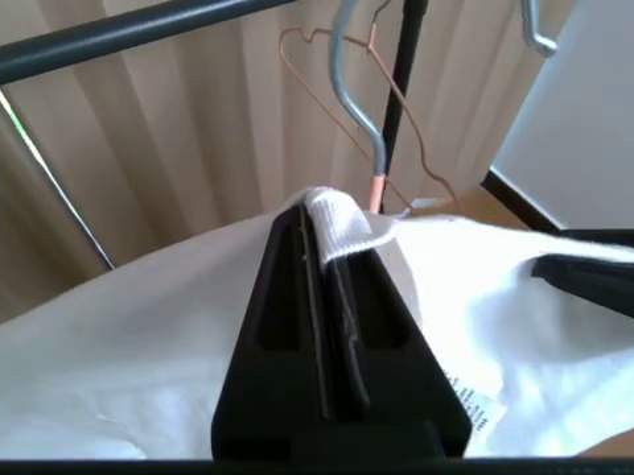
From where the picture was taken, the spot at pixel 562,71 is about 1.35 m away.
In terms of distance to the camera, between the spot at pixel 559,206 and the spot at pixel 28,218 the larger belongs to the spot at pixel 559,206.
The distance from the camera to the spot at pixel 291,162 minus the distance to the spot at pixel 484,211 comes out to -0.76 m.
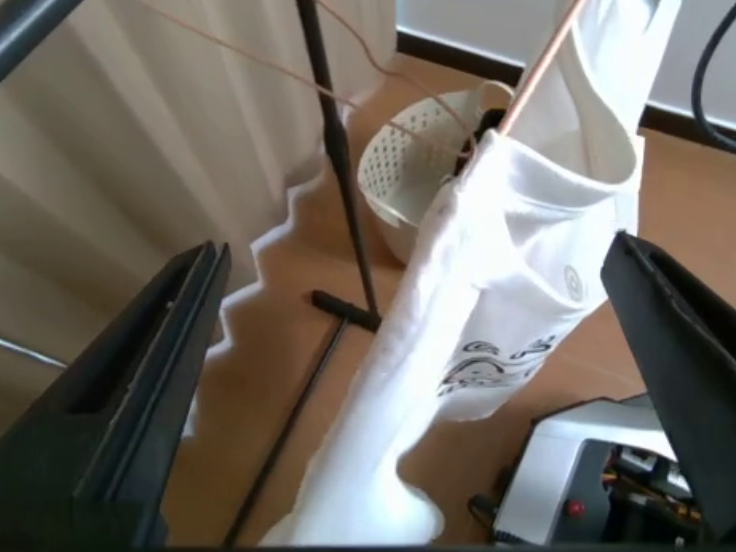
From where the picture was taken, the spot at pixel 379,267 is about 1.50 m away.
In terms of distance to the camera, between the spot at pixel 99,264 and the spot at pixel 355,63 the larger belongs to the spot at pixel 355,63.
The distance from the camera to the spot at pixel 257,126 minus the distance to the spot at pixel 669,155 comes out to -0.38 m.
